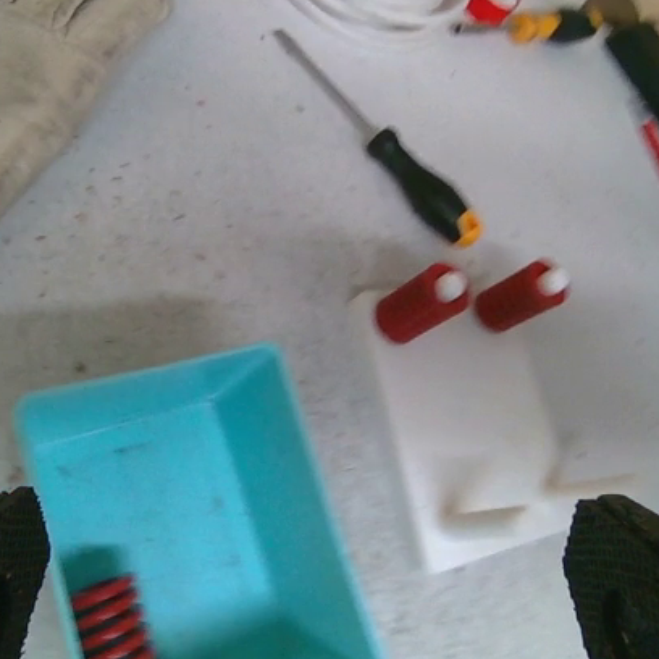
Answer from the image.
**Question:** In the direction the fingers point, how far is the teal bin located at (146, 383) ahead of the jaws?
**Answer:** The teal bin located at (146, 383): 14.4 centimetres.

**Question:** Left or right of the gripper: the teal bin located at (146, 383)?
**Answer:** That's left.

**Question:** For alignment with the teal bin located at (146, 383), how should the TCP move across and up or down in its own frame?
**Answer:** It's 6.8 centimetres left and 6.5 centimetres down in the gripper's frame.

